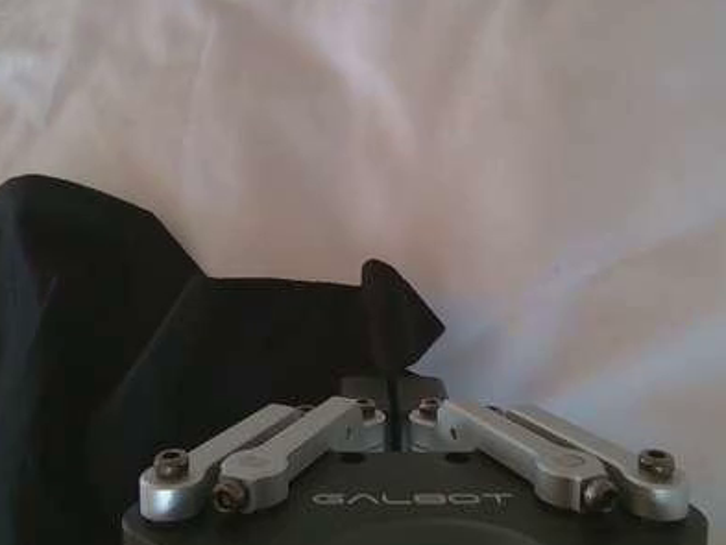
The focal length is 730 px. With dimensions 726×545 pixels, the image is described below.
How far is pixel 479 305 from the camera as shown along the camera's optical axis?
0.232 meters

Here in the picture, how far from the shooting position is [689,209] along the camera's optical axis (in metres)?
0.217

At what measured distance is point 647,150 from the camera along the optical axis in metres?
0.232

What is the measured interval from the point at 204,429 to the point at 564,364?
0.116m

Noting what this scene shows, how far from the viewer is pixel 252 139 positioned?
1.014ft

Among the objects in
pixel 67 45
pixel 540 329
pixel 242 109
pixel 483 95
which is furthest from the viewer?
pixel 67 45

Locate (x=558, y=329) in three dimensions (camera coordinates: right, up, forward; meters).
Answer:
(0.058, -0.017, 0.216)

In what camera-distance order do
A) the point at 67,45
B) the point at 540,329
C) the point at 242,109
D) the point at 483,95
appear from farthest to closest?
the point at 67,45 → the point at 242,109 → the point at 483,95 → the point at 540,329

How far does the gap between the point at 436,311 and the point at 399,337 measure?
18mm

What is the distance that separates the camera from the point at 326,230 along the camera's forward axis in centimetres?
27.1

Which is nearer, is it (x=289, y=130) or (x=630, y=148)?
(x=630, y=148)

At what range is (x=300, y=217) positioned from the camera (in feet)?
0.913

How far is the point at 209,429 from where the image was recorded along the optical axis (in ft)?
0.782

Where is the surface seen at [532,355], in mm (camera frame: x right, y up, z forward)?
(50, -24, 216)

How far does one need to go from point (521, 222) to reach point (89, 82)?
26.2cm

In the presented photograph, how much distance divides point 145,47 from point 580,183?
0.253 meters

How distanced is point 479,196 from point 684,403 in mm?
95

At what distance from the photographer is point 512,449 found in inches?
5.53

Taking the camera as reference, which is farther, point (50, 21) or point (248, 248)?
point (50, 21)

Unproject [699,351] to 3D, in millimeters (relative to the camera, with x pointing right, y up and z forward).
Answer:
(90, -21, 196)

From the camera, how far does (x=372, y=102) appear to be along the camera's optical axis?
292 millimetres

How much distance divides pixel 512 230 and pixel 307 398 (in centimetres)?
8.7

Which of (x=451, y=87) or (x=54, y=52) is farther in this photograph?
(x=54, y=52)
